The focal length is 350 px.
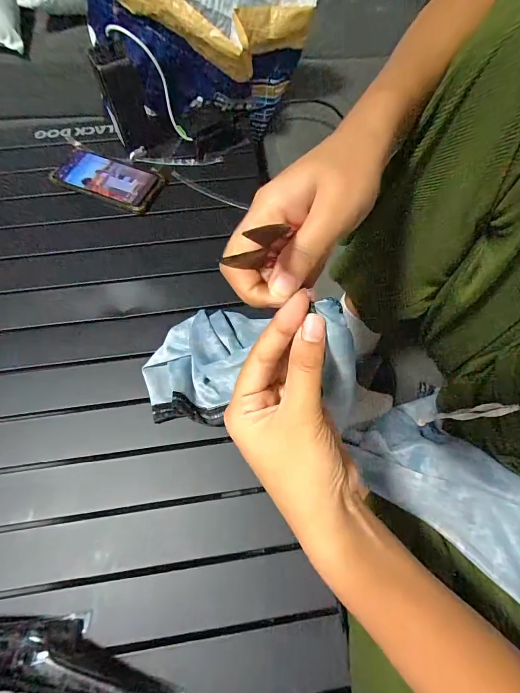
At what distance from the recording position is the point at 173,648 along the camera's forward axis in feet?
1.044

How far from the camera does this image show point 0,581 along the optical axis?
33.7 centimetres

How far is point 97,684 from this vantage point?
287 mm

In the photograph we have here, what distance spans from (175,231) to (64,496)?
37.9 cm

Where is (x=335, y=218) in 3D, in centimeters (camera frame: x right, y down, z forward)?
(3.9, -6.6, 17.9)

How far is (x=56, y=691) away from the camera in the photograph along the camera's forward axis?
0.280 m

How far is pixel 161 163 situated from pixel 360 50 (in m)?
0.892

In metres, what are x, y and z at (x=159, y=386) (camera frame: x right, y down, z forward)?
(-0.119, 0.047, 0.409)

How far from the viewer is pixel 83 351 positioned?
437 mm

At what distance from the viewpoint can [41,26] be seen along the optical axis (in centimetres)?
74.6

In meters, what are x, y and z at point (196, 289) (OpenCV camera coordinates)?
(-0.086, -0.078, 0.472)

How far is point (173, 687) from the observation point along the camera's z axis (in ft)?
1.000

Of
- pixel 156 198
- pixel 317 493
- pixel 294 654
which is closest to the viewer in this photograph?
pixel 317 493

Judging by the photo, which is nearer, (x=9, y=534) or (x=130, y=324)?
(x=9, y=534)

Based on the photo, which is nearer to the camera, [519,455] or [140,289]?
[519,455]

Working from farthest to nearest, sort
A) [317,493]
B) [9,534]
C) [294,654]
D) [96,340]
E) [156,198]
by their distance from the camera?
[156,198]
[96,340]
[9,534]
[294,654]
[317,493]

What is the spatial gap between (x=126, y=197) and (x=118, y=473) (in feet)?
1.308

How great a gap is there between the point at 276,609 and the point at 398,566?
19.3 cm

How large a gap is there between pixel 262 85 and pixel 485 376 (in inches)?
24.26

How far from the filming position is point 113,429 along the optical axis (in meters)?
0.399

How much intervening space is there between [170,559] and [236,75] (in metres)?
0.652

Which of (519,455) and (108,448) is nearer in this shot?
(519,455)

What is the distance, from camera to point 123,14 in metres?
0.497
